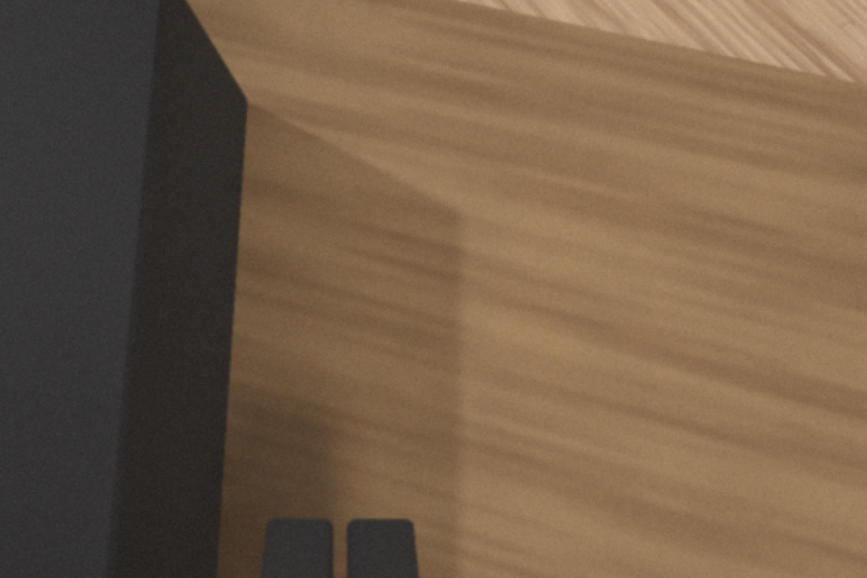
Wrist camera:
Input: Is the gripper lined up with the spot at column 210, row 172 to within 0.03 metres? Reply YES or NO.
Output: NO
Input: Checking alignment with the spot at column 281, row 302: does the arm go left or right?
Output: Left
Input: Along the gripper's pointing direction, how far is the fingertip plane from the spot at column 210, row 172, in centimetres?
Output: 5.6 centimetres
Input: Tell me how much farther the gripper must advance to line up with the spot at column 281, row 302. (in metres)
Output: 0.063 metres
